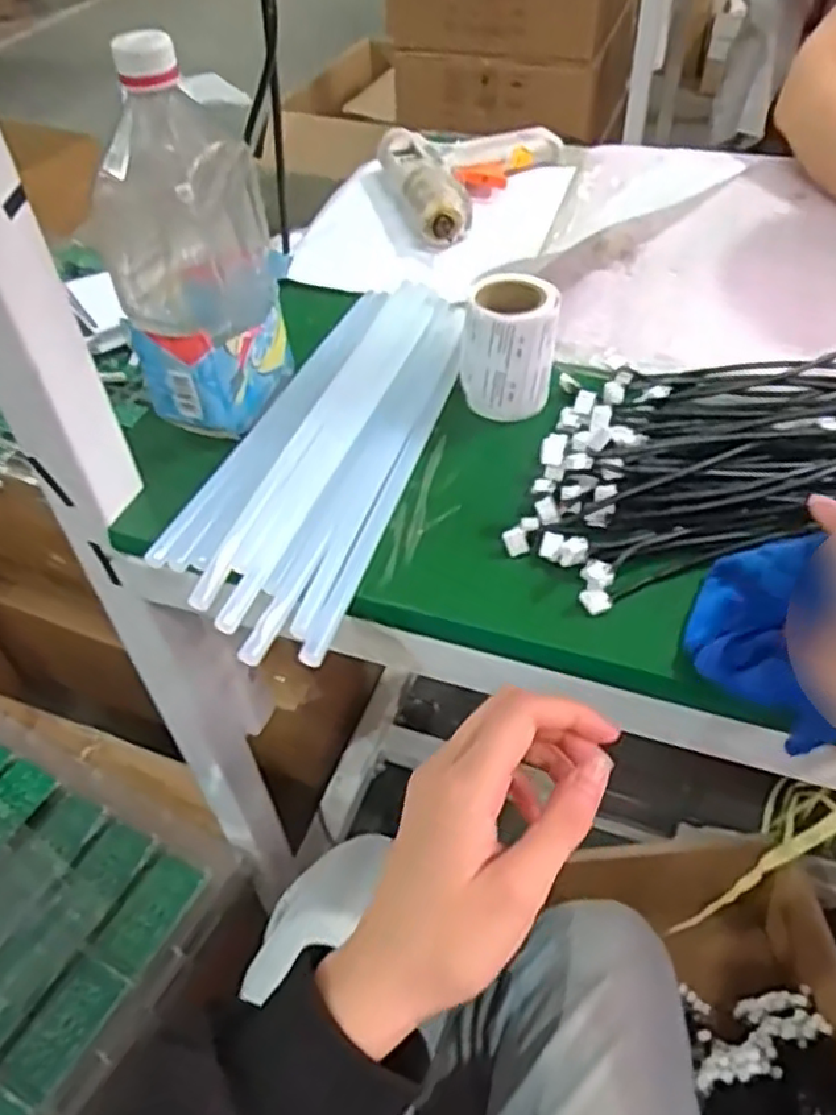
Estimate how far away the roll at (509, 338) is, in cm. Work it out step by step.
Edge pixels: (517, 273), (497, 422)
Physical size: about 9.6 cm
Size in the image = sqrt((517 - 497)^2 + (422 - 273)^2) = 150 px
Focal length: about 830 px
Depth = focal length * physical size / size in the image = 830 * 9.6 / 150 = 53.1 cm
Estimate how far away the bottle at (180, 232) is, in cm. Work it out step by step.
Edge pixels: (142, 30), (222, 438)
Physical size: about 24.4 cm
Size in the image = sqrt((222 - 142)^2 + (438 - 30)^2) = 416 px
Depth = focal length * physical size / size in the image = 830 * 24.4 / 416 = 48.7 cm
